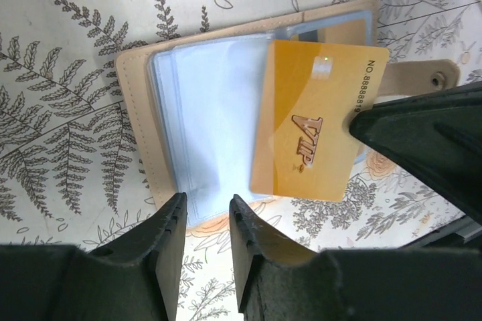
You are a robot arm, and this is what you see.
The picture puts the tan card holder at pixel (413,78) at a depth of 16.6 cm.
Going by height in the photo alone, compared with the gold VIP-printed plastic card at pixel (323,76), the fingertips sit lower.
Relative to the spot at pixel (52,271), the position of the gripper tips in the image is higher.
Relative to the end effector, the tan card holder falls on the right.
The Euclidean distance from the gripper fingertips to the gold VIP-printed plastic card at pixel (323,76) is 8.3 cm.
